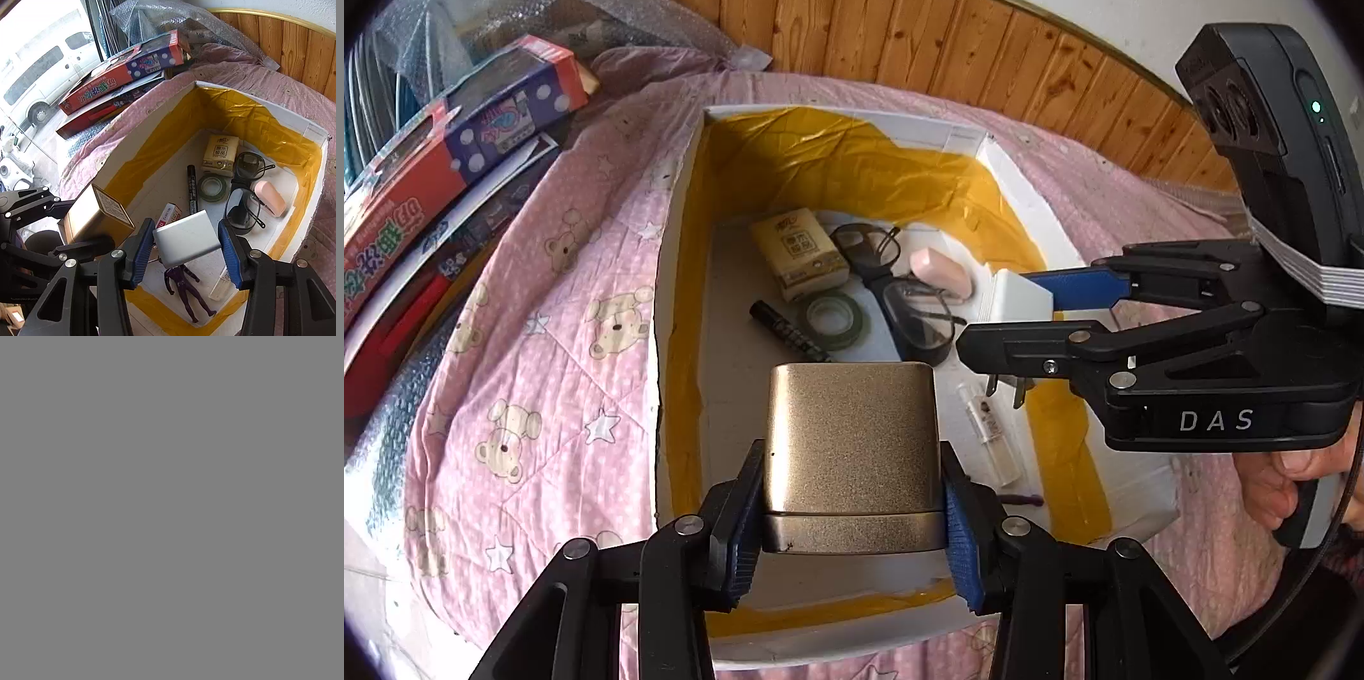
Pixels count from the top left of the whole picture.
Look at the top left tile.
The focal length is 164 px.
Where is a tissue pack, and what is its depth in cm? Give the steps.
Location: (220, 155)
Endpoints: (205, 150), (235, 157)
Size in the image = √((235 − 205)² + (157 − 150)²) = 31 px
Real size ≈ 5.3 cm
Distance = focal length × real size ÷ size in the image = 164 × 5.3 ÷ 31 = 28.0 cm
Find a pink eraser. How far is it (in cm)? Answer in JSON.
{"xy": [270, 197], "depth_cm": 20.6}
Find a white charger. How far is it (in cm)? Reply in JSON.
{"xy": [186, 243], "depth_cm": 10.4}
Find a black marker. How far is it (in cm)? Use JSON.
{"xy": [192, 188], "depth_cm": 26.3}
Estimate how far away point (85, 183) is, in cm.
34.2
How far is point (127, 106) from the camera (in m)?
0.407
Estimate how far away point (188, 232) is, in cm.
10.8
